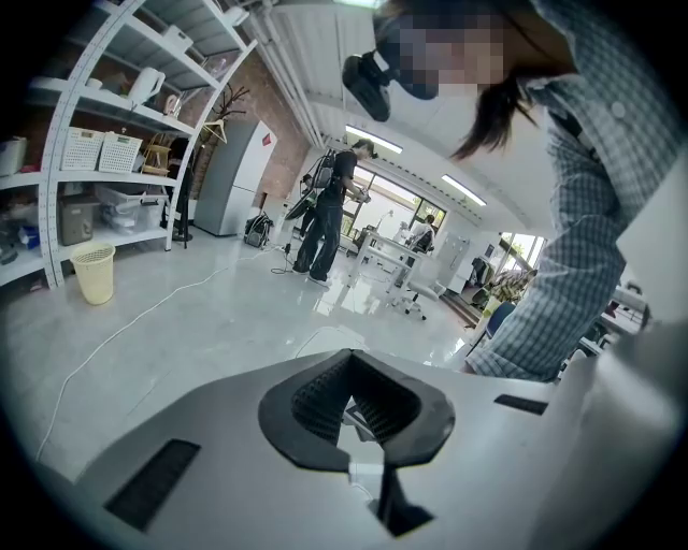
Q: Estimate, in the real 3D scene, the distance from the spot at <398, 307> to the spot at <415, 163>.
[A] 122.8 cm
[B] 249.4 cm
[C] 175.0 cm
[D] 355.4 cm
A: [D] 355.4 cm
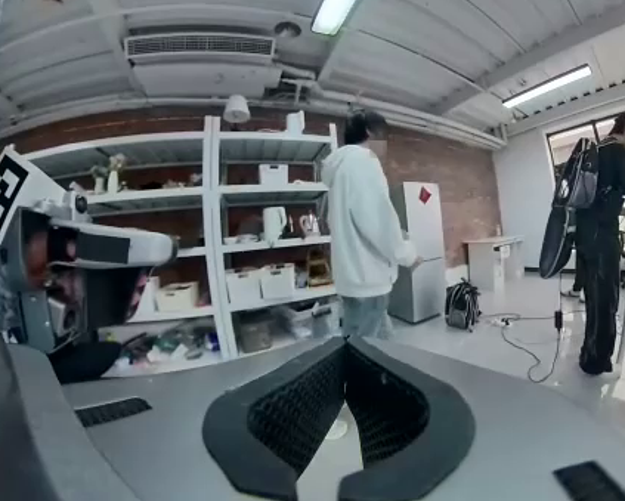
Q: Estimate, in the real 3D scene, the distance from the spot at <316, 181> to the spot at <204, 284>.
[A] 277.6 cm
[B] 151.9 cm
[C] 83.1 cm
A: [B] 151.9 cm
